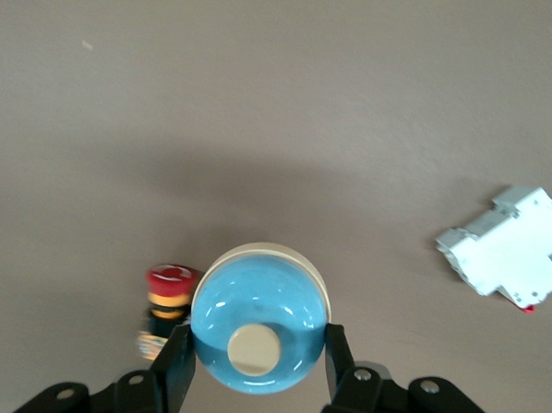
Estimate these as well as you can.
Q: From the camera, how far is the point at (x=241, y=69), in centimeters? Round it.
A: Close to 29 cm.
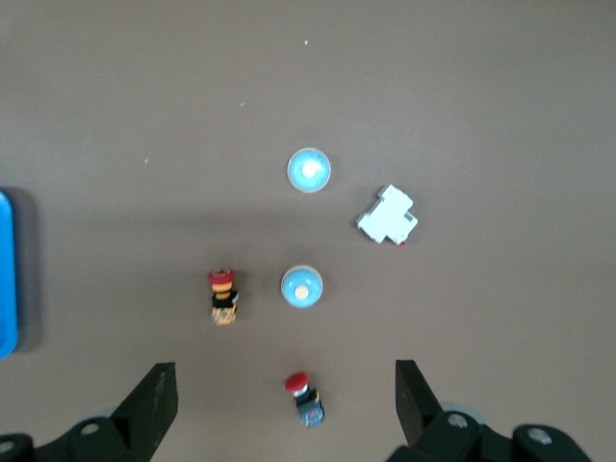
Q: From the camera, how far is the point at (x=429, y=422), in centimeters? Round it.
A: Close to 11 cm.
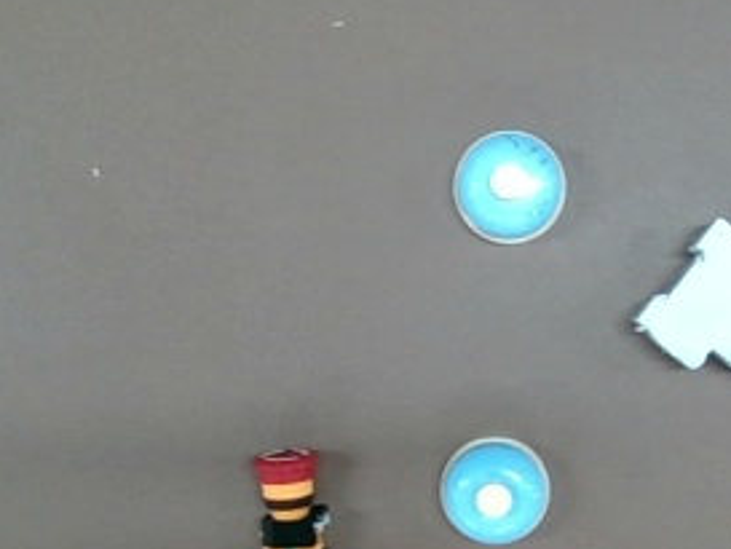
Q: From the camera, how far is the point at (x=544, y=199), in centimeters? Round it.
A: Close to 58 cm.
